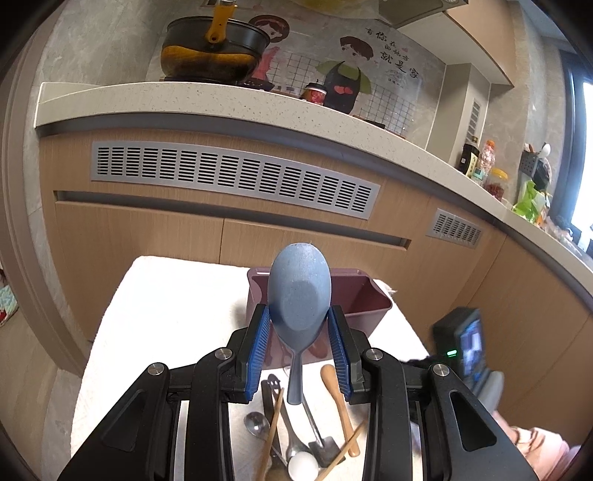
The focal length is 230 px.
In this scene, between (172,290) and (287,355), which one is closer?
(287,355)

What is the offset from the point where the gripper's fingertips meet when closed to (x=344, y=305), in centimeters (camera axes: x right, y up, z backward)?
(7.5, -5.4, -22.4)

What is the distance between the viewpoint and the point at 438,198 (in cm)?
47.7

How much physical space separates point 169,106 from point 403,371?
0.410 metres

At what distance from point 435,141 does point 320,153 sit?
92.5 cm

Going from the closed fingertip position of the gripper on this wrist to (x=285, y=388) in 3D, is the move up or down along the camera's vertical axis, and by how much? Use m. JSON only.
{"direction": "down", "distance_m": 0.141}

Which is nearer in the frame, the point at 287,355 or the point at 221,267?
the point at 287,355

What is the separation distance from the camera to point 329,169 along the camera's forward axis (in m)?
0.399

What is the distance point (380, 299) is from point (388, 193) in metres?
0.246

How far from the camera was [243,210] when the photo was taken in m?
0.416

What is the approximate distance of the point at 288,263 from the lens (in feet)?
0.370

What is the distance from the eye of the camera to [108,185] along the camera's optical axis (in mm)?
315

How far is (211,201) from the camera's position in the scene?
38.5cm

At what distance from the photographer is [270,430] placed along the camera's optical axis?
0.636 ft

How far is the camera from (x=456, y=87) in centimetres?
70.8

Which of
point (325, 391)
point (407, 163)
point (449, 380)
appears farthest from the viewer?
point (407, 163)

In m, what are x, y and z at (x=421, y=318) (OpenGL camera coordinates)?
(0.456, -0.249, -0.724)

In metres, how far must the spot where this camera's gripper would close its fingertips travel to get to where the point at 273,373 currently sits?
0.190

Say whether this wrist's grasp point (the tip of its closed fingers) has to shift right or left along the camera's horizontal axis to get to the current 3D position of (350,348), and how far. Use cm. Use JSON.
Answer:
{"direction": "right", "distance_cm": 2.1}

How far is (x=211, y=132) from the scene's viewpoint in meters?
0.325

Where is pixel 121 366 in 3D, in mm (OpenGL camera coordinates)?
(-218, -145, -193)

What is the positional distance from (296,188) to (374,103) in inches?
30.51

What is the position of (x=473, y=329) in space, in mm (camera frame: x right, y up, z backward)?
(181, -81, -172)

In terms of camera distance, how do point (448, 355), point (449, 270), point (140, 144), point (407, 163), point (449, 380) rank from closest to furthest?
1. point (449, 380)
2. point (448, 355)
3. point (140, 144)
4. point (407, 163)
5. point (449, 270)

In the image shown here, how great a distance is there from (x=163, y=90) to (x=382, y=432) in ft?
1.409

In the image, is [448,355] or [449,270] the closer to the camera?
[448,355]

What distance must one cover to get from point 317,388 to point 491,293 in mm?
739
